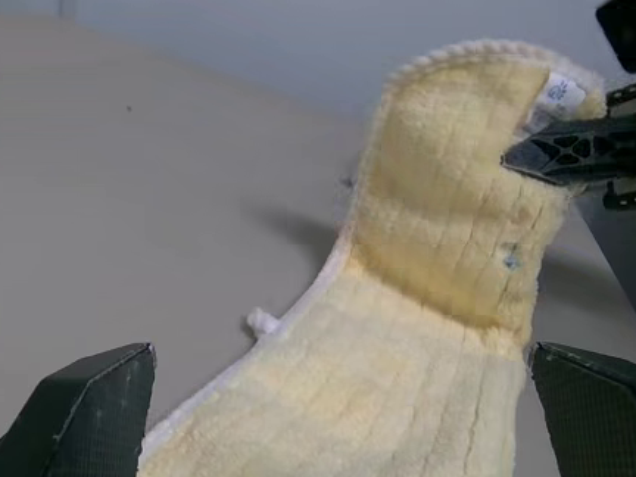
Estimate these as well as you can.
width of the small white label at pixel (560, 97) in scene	1.9 centimeters
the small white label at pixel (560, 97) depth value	27.3 centimeters
